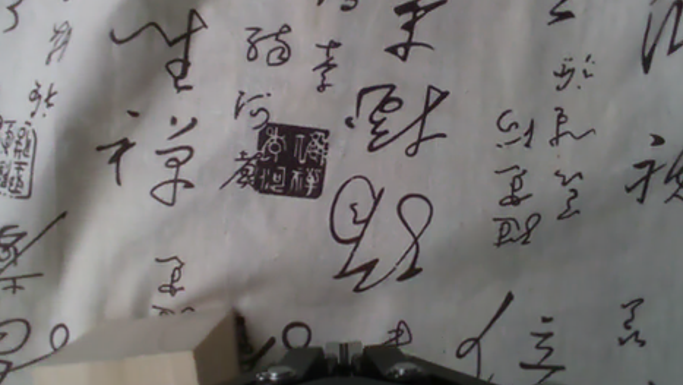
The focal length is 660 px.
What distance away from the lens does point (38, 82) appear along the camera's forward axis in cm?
28.2

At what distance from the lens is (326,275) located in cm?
28.5

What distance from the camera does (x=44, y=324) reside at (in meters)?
0.294

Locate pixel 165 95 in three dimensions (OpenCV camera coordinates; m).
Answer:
(-0.075, -0.041, 0.283)

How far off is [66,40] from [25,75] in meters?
0.024

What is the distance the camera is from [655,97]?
0.271 metres

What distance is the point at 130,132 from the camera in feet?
0.933

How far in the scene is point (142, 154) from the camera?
11.23 inches

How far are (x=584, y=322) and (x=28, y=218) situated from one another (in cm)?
24.2

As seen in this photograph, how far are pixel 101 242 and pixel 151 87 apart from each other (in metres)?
0.070

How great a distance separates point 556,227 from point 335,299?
98mm

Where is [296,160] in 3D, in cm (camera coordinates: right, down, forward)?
(-1.9, -1.4, 28.3)

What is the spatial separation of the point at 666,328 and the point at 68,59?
0.276 metres

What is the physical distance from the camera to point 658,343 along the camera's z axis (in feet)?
0.917

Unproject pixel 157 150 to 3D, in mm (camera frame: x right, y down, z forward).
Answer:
(-79, -18, 285)

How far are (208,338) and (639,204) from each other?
0.601ft

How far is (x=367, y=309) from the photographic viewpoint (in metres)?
0.285

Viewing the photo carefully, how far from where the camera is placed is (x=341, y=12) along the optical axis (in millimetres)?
275
